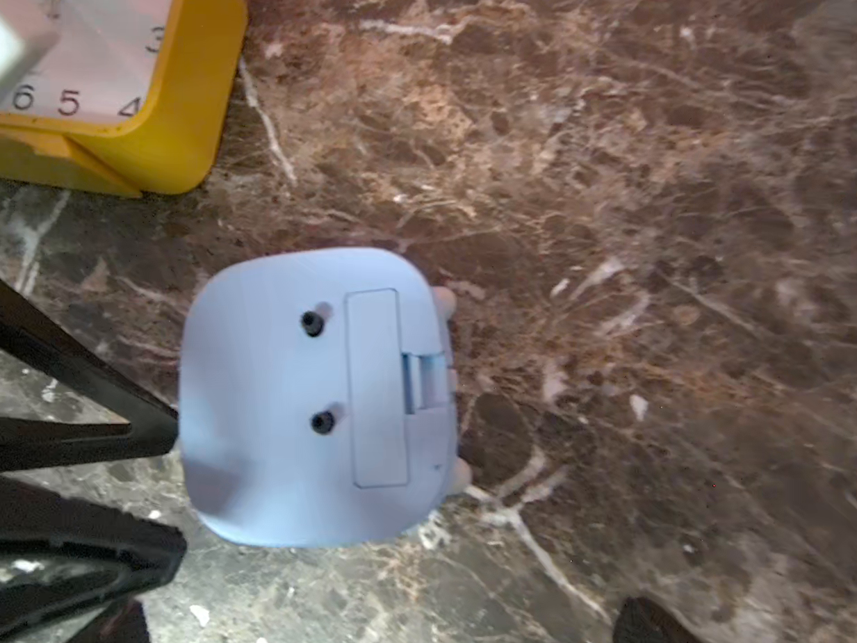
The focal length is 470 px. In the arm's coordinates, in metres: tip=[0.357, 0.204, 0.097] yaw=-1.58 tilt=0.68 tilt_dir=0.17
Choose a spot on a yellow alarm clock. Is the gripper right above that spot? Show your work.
Yellow alarm clock: at (112, 117)
Where the gripper would land: (413, 545)
Gap right in the picture ≈ -0.115 m
Gap up in the picture ≈ 0.154 m
Picture right, in the arm's axes = (cos(yaw), sin(yaw)) = (cos(-1.58), sin(-1.58)) = (-0.009, -1.000)
Picture up, in the arm's axes = (-sin(yaw), cos(yaw)) = (1.000, -0.009)
Move = gap right * picture right + gap up * picture up = -0.115 * (-0.009, -1.000) + 0.154 * (1.000, -0.009) = (0.155, 0.114) m
Goal = tip + move = (0.357, 0.204) + (0.155, 0.114) = (0.512, 0.318) m
Length of the move = sqrt(0.155^2 + 0.114^2) = 0.192 m
Lined up (within 0.02 m)? 0.192 >= 0.02, so no
